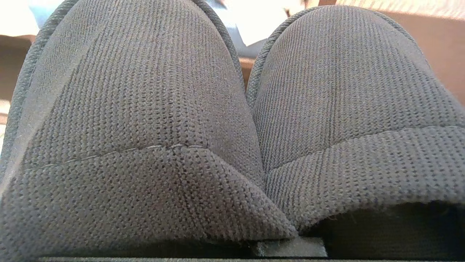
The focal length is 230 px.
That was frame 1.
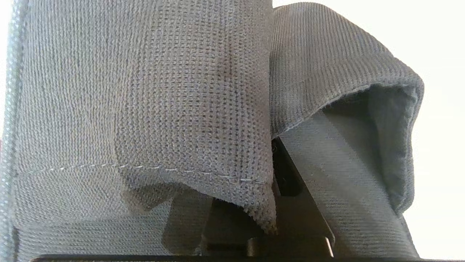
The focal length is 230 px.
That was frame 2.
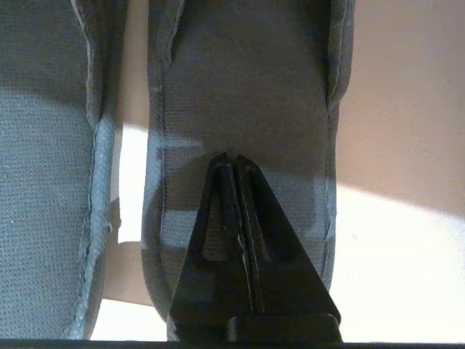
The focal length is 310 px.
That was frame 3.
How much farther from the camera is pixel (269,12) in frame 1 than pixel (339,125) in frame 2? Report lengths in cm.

46.1 cm

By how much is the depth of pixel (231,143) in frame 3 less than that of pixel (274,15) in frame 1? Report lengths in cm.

46.8 cm

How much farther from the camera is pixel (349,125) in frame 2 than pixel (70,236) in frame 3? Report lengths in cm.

3.5 cm

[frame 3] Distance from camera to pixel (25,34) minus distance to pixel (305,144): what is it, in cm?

-3.7 cm

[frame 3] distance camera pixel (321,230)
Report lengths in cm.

15.3 cm

